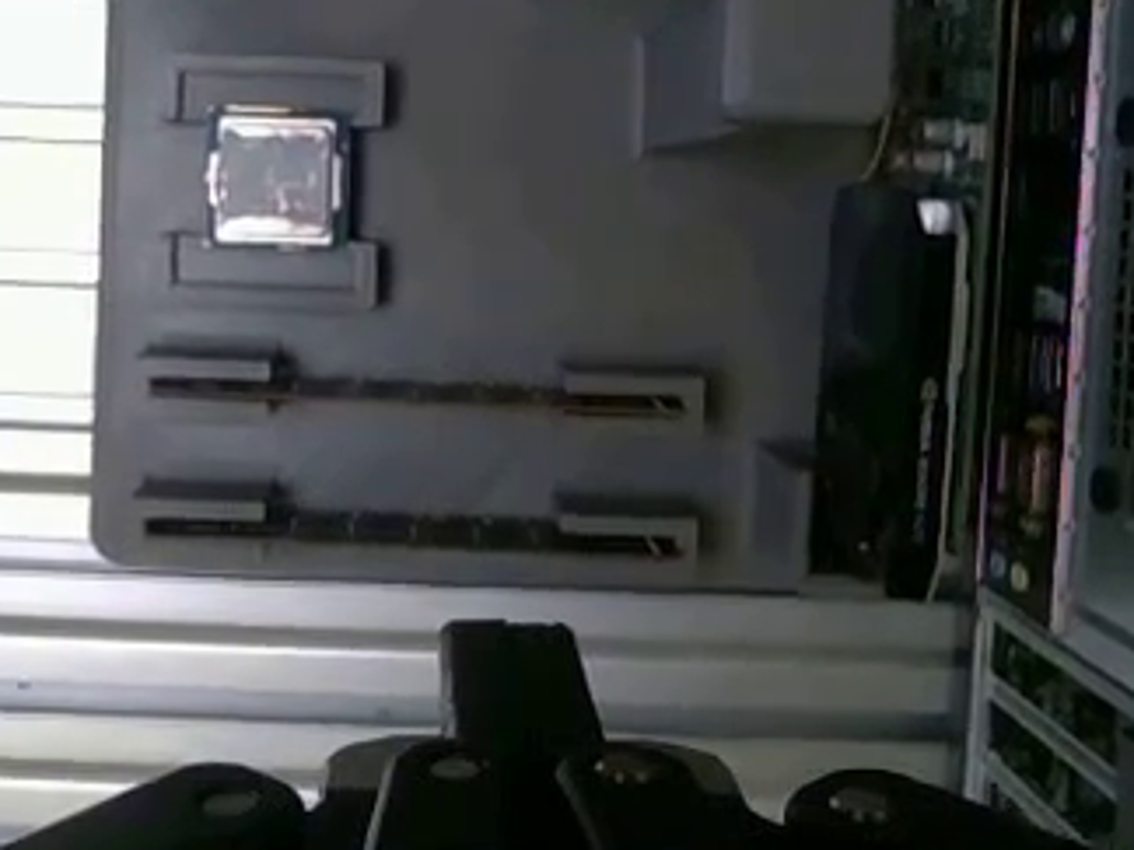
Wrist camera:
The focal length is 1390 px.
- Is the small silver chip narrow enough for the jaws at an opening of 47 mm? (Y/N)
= Y.
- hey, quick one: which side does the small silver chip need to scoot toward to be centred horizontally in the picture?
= right
